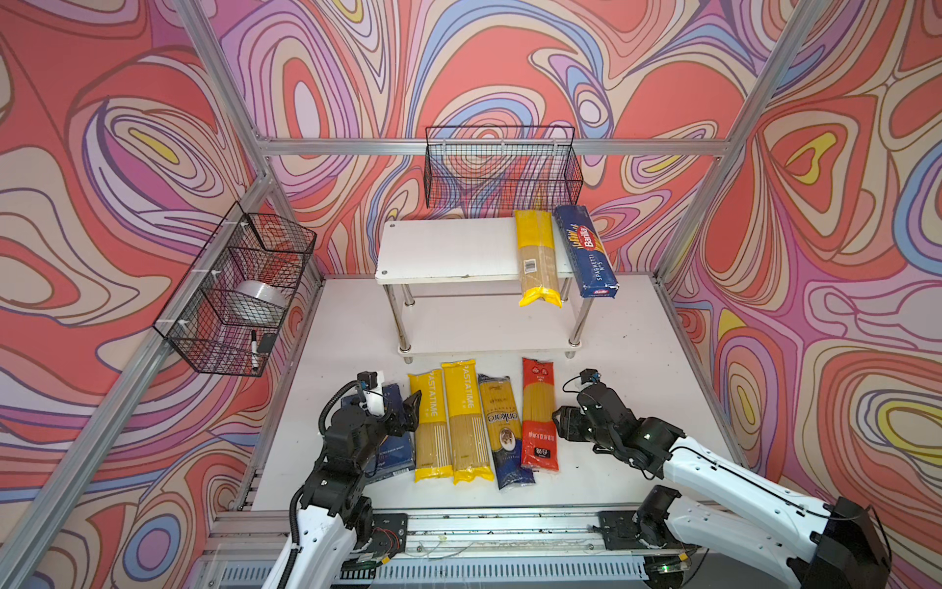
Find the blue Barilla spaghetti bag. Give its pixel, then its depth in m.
(598, 283), 0.689 m
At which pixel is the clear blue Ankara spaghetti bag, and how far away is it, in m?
(512, 463), 0.818 m
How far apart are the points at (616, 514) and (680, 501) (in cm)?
16.2
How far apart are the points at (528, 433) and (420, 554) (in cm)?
33.7
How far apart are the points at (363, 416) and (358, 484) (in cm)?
10.9
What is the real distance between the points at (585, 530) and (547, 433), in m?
0.209
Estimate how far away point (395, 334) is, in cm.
91.1
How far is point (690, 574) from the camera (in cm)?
70.3
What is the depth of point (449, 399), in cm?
92.9
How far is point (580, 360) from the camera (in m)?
1.024
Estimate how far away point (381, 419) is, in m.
0.679
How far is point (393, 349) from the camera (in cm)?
96.8
